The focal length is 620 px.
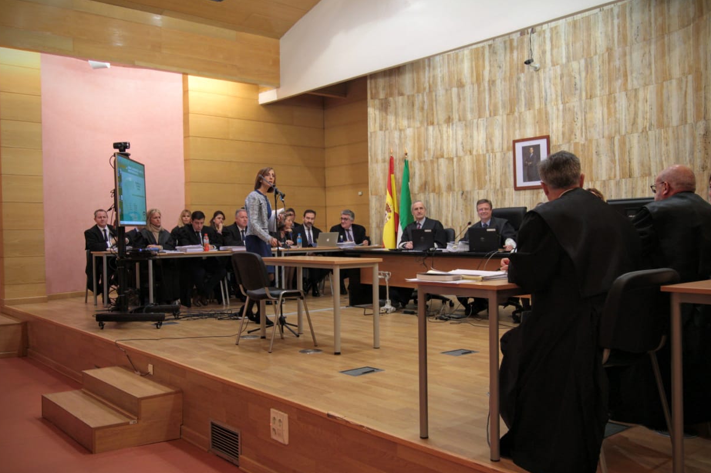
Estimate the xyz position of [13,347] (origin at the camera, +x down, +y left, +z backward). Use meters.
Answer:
(1.18, 3.62, -6.62)

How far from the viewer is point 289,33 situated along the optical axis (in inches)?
386

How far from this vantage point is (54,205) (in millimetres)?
8872

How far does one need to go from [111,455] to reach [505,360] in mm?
2427

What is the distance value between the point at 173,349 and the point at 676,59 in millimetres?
5474

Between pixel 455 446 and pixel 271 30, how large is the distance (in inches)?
340

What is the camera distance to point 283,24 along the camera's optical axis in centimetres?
969

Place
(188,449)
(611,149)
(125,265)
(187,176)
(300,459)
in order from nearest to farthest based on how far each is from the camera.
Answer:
(300,459)
(188,449)
(125,265)
(611,149)
(187,176)

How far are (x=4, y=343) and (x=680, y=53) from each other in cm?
753

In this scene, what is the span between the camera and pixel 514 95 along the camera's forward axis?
772 cm

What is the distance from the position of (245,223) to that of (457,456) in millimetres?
6249

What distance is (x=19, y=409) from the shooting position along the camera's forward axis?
14.8 feet

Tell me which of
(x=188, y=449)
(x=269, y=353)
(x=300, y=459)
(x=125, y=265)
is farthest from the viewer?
(x=125, y=265)

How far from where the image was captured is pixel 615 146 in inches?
266

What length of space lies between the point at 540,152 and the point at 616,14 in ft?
5.57

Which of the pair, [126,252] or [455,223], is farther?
[455,223]

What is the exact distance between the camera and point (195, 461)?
3417mm

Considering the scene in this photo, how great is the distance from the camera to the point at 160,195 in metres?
9.89

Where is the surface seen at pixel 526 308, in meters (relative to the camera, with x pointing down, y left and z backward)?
(0.52, -1.24, -4.51)

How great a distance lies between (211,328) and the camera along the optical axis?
18.2ft

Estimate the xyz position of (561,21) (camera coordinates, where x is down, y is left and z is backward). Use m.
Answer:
(-2.48, -2.38, -7.20)

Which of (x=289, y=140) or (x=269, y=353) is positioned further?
(x=289, y=140)

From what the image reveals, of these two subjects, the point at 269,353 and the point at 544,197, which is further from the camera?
the point at 544,197
